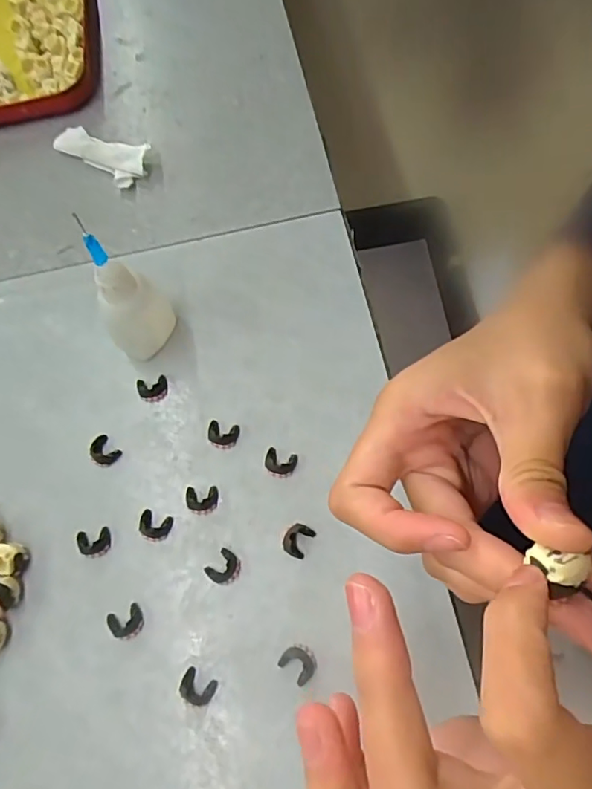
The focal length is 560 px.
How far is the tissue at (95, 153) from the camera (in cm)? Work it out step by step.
Edges: (52, 146), (145, 169)
Physical size ≈ 6.2 cm
Size in the image = √((145 - 52)² + (169 - 146)²) = 96 px
Depth = focal length · physical size / size in the image = 560 · 6.2 / 96 = 36.2 cm
